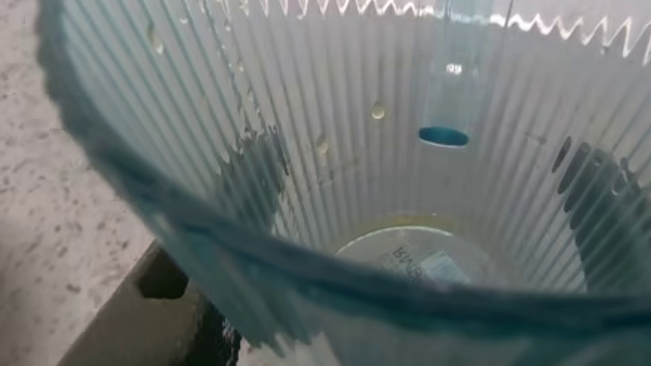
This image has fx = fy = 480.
How far away does the cup at x=396, y=83 sit from the point where this was shot in millimeters?
approximately 152 mm
What's the distance from my viewpoint to the point at x=436, y=20 in millimeters?
approximately 141 mm
If I'm looking through this camera, how far away is the point at x=18, y=183 in millimeters?
approximately 215 mm
is the point at x=43, y=313 closer than 120 mm to the camera
no
